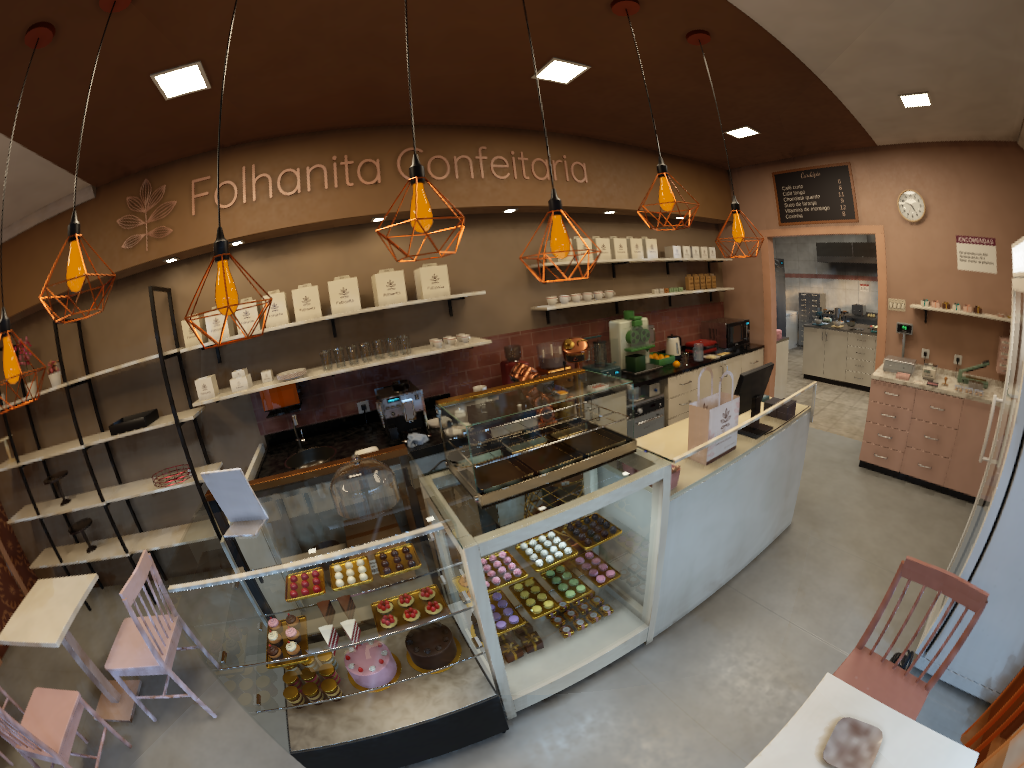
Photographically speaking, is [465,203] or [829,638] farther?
[465,203]

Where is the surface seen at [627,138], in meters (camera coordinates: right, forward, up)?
(1.008, 2.900, 2.142)

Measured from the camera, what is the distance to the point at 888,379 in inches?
88.27

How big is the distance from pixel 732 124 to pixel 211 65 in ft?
11.398

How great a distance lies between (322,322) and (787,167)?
4.657 metres

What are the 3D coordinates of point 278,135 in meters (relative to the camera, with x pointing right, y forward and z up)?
(-1.494, 1.878, 1.590)

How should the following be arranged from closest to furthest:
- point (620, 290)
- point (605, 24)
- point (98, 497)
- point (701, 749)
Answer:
1. point (701, 749)
2. point (605, 24)
3. point (98, 497)
4. point (620, 290)

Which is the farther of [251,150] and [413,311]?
[413,311]

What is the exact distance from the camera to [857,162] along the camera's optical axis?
2.320 m

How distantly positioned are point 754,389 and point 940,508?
7.657ft

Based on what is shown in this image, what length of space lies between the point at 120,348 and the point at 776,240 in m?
11.010

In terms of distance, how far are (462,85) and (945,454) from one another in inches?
174.20

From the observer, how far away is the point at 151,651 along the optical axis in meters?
0.944

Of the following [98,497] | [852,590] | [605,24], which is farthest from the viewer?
[98,497]

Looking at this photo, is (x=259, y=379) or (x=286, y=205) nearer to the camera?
(x=286, y=205)

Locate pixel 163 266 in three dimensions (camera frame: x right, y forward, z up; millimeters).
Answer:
(-2393, 1892, 807)

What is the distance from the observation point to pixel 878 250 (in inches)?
95.54

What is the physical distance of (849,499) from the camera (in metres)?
2.274

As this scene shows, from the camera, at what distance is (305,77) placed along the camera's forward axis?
135.4 centimetres

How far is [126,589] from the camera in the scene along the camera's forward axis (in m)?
0.939

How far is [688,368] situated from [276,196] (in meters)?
3.505

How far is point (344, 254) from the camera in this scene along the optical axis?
8.160 ft

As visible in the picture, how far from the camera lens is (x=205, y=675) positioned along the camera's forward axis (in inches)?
53.09
